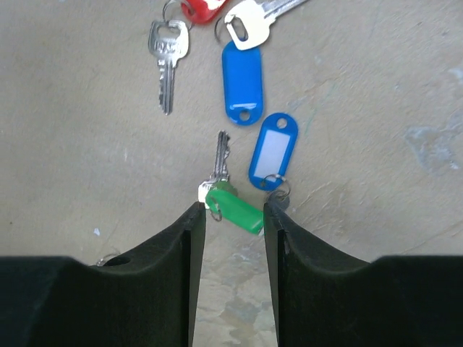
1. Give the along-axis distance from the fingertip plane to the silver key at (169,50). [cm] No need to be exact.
8
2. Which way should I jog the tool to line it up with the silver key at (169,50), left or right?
left
